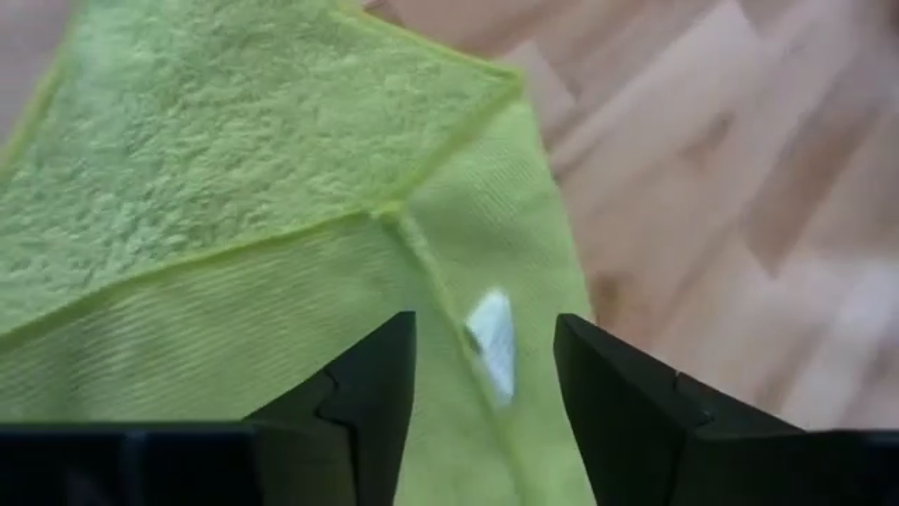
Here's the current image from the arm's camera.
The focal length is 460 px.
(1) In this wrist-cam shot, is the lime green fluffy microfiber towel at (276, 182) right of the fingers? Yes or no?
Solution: No
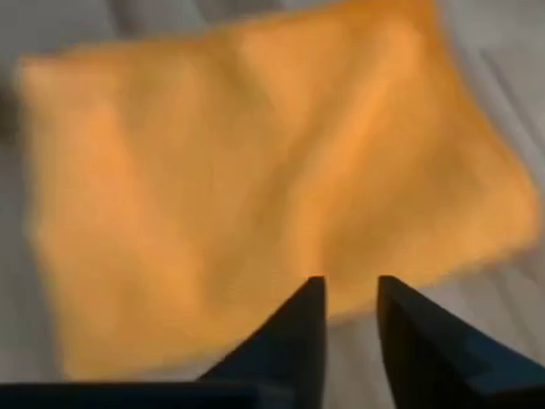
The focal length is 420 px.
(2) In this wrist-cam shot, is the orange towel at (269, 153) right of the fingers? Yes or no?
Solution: No
